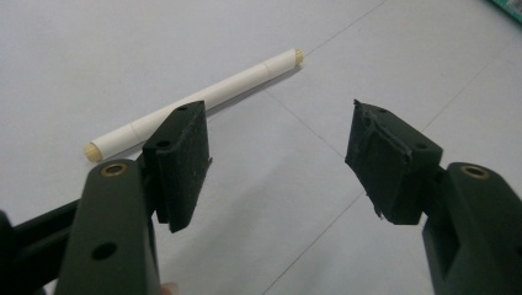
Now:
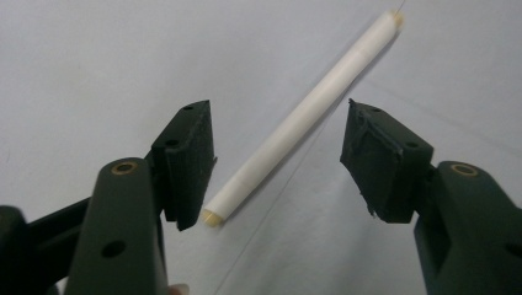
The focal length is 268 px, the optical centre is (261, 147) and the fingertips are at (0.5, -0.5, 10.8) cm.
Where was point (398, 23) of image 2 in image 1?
[299, 60]
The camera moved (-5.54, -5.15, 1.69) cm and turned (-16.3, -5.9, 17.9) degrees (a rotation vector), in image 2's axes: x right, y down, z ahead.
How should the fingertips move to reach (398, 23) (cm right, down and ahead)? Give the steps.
In image 1: (299, 60)
Lens distortion: small
Corrected for the turn = (299, 60) rotated by (16.3, 5.9, -17.9) degrees = (289, -51)
Parallax in x = 289 − 398 = -109 px
Pixels from centre = 289 − 261 = 28 px
Depth = (focal length × move right − pixels from centre × move ahead) / parallax = (268 × (-5.54) − 28 × 1.69) / (-109) = (-1484.72 − 47.32) / (-109) = -1532.04 / (-109) = 14.1 cm
Right of the camera = (x − centre x) × depth / focal length = (398 − 261) × 14.1 / 268 = 7.2 cm
Down from the camera = (y − centre y) × depth / focal length = (23 − 147) × 14.1 / 268 = -6.5 cm
From the fingertips = (right, down, depth) − fingertips = (7.2, -6.5, 14.1) − (0.5, -0.5, 10.8) = (6.7, -6.0, 3.3) cm
Between the fingers? no
